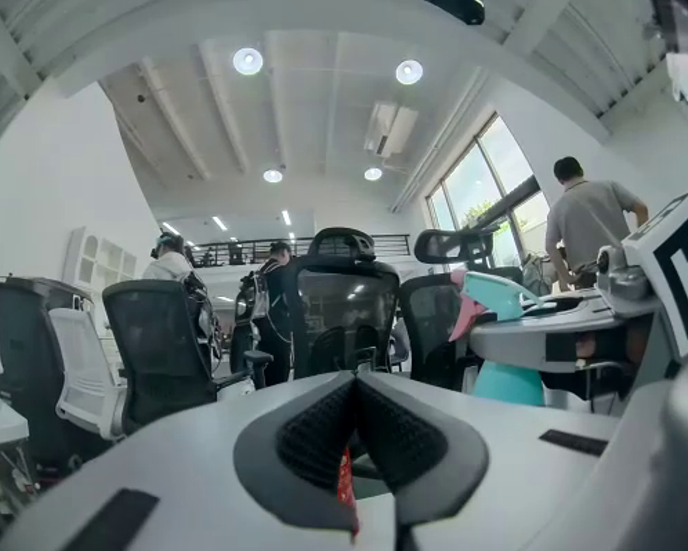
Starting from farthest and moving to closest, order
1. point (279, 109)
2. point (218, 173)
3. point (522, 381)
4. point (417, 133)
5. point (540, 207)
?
point (218, 173), point (417, 133), point (279, 109), point (540, 207), point (522, 381)

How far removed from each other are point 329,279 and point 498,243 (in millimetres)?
4301

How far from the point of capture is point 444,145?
3835 millimetres

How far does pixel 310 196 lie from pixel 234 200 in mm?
2207

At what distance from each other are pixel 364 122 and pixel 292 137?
1820mm

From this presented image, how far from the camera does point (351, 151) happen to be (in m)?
4.933

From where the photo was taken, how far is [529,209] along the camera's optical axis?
276.2cm

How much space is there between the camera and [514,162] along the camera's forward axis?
107.92 inches

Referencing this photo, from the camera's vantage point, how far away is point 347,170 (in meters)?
5.588

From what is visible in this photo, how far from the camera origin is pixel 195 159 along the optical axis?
174.48 inches

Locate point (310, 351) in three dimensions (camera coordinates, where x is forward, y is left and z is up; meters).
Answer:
(0.670, 0.113, -0.253)

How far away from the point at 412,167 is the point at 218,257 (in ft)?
19.060

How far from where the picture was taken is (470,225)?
4140 mm

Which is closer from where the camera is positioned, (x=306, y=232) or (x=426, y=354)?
(x=426, y=354)

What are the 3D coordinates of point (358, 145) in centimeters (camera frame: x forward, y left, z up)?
(475.6, -35.8, 330.6)

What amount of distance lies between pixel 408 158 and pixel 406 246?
97.22 inches

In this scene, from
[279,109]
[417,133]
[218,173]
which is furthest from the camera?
[218,173]

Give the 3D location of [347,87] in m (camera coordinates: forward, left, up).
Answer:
(3.281, -0.050, 3.745)

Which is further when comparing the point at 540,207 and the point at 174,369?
the point at 540,207

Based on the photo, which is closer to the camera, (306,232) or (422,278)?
(422,278)

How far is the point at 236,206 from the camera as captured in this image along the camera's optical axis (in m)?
5.419

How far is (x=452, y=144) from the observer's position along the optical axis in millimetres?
3647

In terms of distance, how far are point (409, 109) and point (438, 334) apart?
462.8 centimetres
